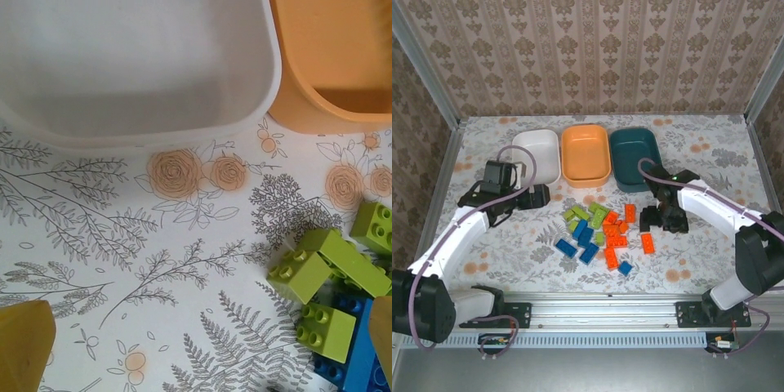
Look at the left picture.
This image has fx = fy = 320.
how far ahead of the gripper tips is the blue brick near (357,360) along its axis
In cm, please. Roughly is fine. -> ~8cm
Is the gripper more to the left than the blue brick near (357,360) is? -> yes
